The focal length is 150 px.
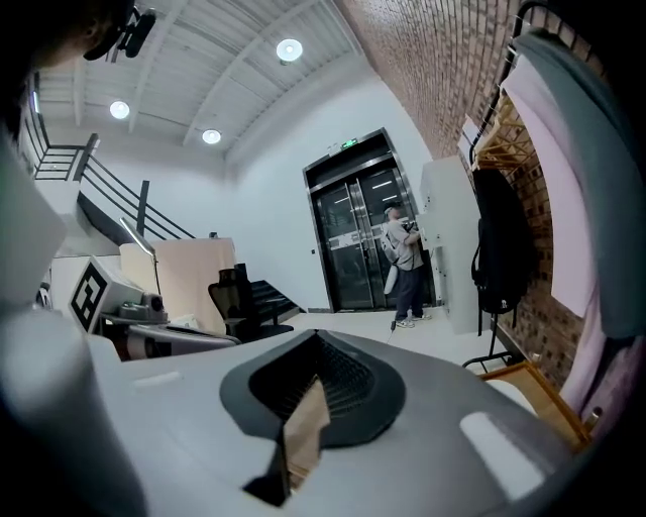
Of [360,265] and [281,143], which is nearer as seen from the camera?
[360,265]

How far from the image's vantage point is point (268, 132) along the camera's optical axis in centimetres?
364.4

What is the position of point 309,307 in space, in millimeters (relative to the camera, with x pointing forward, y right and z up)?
(3360, -281, -1213)

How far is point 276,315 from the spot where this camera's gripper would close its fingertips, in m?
1.69

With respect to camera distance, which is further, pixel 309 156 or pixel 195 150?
pixel 195 150

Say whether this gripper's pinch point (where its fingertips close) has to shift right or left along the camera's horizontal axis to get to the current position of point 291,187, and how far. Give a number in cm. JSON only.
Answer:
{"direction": "left", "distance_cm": 71.1}

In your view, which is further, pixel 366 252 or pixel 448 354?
pixel 366 252

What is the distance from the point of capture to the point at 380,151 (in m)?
2.47

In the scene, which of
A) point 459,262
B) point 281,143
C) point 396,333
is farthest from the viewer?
point 281,143

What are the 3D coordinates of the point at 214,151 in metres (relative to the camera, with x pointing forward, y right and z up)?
(4.240, -3.876, 3.701)

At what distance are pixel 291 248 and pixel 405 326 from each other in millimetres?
2739

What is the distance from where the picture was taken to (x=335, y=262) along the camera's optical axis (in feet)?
10.31

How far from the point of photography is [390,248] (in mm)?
1908

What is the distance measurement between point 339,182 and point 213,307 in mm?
3240

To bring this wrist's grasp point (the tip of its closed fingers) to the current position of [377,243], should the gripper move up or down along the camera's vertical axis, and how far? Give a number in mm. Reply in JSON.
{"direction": "up", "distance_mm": 242}

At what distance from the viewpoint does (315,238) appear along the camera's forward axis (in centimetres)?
317.2

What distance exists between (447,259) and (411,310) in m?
0.95

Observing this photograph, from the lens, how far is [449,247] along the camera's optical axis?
4.134 feet

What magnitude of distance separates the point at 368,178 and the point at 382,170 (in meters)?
0.29

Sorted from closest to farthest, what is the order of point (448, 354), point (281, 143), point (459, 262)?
point (448, 354) → point (459, 262) → point (281, 143)

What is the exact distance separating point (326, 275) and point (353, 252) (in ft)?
2.35

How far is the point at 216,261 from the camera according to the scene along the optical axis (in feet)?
7.45

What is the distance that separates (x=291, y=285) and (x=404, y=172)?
130.21 inches

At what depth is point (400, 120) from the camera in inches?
83.29

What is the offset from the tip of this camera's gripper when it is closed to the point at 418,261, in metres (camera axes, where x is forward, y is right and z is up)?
(1.655, 1.241, -0.034)

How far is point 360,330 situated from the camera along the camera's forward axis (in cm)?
204.5

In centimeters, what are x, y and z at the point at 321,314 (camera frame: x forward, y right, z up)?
(311.4, -0.5, -128.1)
